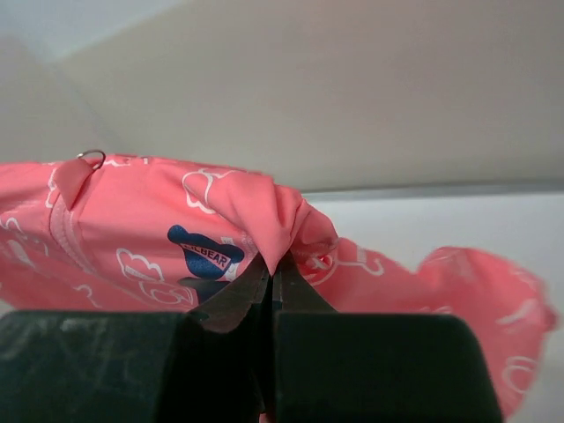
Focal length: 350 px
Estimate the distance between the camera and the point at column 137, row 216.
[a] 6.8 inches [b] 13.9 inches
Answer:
a
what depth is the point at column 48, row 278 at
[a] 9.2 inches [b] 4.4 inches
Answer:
a
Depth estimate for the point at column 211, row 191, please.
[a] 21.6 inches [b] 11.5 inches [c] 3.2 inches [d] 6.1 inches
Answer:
d
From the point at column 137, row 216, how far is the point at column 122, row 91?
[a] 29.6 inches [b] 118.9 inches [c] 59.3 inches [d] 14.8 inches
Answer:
a
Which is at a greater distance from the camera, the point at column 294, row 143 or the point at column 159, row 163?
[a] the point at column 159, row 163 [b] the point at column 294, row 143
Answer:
b
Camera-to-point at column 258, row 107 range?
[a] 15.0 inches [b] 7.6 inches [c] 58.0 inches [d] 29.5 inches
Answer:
d
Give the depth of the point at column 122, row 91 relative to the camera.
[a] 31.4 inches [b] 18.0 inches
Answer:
a
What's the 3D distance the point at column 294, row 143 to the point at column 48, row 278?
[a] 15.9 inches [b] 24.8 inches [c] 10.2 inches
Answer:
b
